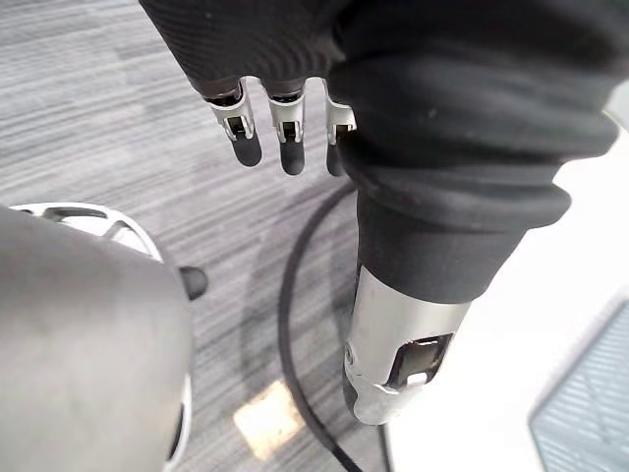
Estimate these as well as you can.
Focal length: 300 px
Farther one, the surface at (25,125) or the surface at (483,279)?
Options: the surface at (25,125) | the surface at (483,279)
the surface at (25,125)
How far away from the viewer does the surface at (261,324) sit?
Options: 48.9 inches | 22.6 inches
22.6 inches
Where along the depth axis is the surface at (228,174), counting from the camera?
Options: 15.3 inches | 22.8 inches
22.8 inches
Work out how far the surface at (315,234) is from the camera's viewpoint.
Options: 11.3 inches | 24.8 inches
24.8 inches
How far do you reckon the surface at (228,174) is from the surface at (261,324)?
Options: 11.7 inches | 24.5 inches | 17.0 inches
11.7 inches
